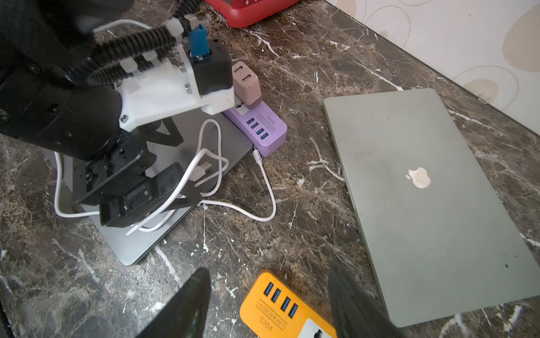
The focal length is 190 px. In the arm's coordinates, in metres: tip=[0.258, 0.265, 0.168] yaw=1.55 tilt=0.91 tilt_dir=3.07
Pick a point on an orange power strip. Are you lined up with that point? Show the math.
Orange power strip: pixel (274, 312)
Going straight down, the gripper lands at: (261, 268)
Gap right in the image ≈ 0.013 m
Gap up in the image ≈ -0.037 m
Image right, in the arm's axes = (cos(yaw), sin(yaw)) = (cos(1.55), sin(1.55)) = (0.021, 1.000)
Image up, in the arm's axes = (-sin(yaw), cos(yaw)) = (-1.000, 0.021)
Move = gap right × image right + gap up × image up = 0.013 × (0.021, 1.000) + (-0.037) × (-1.000, 0.021) = (0.037, 0.012) m
Goal = tip + move = (0.258, 0.265) + (0.037, 0.012) = (0.295, 0.277) m
Length of the move = √(0.037² + 0.012²) = 0.039 m
Lined up (within 0.02 m)? 0.039 ≥ 0.02, so no
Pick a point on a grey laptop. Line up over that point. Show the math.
Grey laptop: pixel (452, 261)
Going straight down, the gripper lands at: (261, 268)
Gap right in the image ≈ 0.239 m
Gap up in the image ≈ 0.011 m
Image right, in the arm's axes = (cos(yaw), sin(yaw)) = (cos(1.55), sin(1.55)) = (0.021, 1.000)
Image up, in the arm's axes = (-sin(yaw), cos(yaw)) = (-1.000, 0.021)
Move = gap right × image right + gap up × image up = 0.239 × (0.021, 1.000) + 0.011 × (-1.000, 0.021) = (-0.006, 0.239) m
Goal = tip + move = (0.258, 0.265) + (-0.006, 0.239) = (0.252, 0.504) m
Length of the move = √((-0.006)² + 0.239²) = 0.239 m
Lined up to begin with (within 0.02 m)? 0.239 ≥ 0.02, so no
